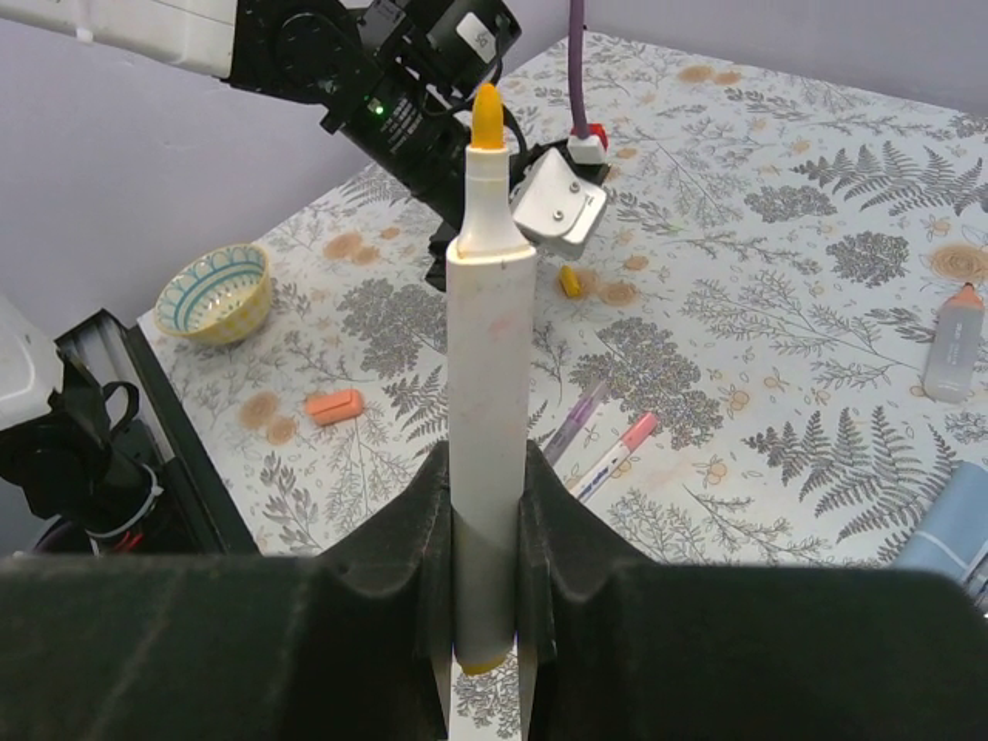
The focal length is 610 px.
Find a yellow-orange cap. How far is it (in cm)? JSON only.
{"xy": [488, 108], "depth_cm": 8.2}
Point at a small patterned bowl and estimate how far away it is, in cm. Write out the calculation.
Position in the image: (218, 300)
Edge pixels: (154, 309), (271, 286)
Apparent size = sqrt((271 - 154)**2 + (309 - 286)**2) = 119 px
Physical size ~ 12.1 cm
Depth = focal length * physical size / apparent size = 610 * 12.1 / 119 = 62.0 cm
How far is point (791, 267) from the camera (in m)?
0.481
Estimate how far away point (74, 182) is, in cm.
62.2
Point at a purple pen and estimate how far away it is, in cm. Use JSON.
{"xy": [581, 412], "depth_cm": 43.5}
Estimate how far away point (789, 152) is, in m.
0.571
